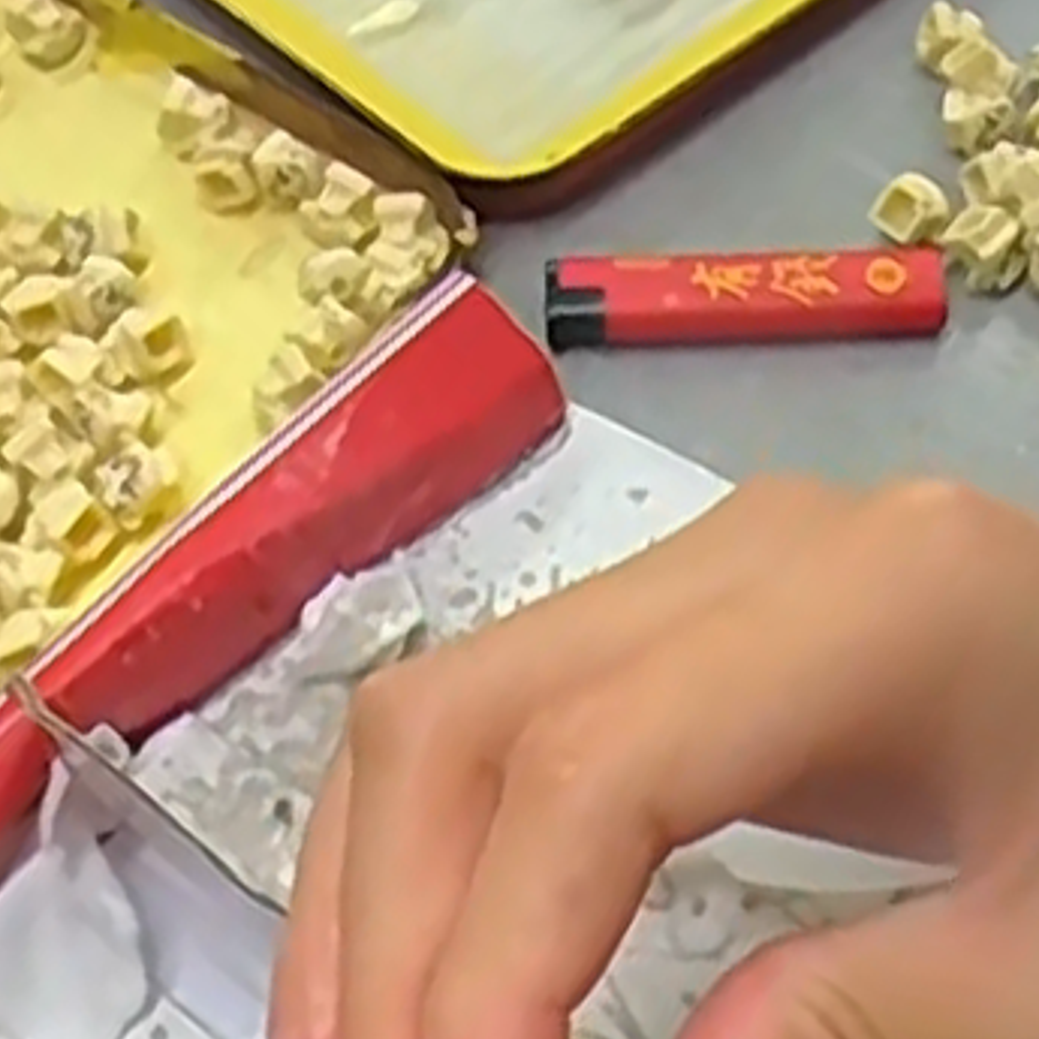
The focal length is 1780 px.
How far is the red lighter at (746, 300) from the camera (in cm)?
35.7
